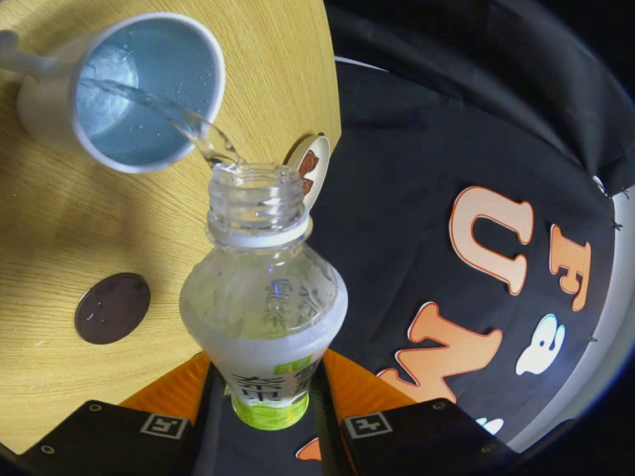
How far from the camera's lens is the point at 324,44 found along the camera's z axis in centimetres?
30.4

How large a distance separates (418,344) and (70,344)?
674 millimetres

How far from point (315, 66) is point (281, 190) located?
369 mm

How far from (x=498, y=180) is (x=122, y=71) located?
37.30 inches

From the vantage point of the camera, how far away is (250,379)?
0.087m

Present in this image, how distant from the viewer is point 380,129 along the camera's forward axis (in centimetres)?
81.3

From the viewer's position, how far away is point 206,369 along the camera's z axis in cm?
10.5

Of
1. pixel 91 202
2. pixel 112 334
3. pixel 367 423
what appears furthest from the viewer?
pixel 112 334

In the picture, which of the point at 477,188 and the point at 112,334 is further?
the point at 477,188

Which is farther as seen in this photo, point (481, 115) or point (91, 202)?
point (481, 115)

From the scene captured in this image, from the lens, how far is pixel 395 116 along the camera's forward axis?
82.7 centimetres

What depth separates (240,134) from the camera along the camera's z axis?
0.820 ft

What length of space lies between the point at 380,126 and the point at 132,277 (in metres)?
0.857

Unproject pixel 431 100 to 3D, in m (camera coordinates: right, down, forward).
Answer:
(0.457, -0.582, 0.844)

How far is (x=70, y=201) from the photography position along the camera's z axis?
0.112 metres

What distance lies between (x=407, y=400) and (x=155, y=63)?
19.7 cm

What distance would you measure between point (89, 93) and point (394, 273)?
0.679 metres

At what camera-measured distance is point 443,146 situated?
2.548 feet

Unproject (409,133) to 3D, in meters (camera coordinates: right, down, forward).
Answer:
(0.315, -0.384, 0.801)

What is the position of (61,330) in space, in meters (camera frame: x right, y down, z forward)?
(-0.199, 0.089, 0.132)

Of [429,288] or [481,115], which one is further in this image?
[481,115]

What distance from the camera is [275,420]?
131mm

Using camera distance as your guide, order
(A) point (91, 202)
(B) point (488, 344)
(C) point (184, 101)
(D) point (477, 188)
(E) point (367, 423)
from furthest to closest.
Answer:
(D) point (477, 188), (B) point (488, 344), (A) point (91, 202), (C) point (184, 101), (E) point (367, 423)
